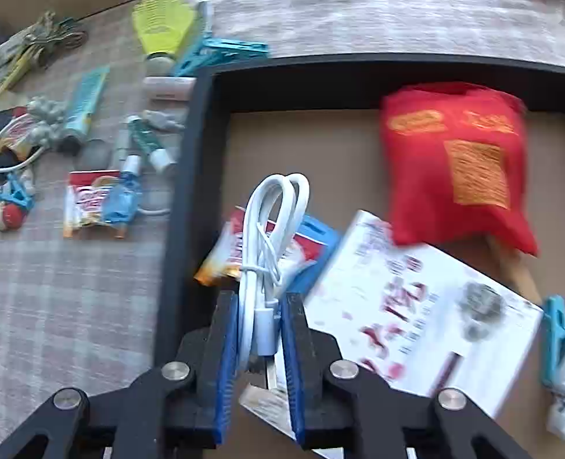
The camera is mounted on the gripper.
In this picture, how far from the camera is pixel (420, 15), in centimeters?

28.1 centimeters

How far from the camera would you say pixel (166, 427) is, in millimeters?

65 millimeters

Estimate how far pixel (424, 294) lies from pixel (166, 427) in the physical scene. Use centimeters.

14.2 centimeters

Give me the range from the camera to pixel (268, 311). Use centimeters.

11.8 centimeters

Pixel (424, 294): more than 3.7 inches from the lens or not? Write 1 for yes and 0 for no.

1

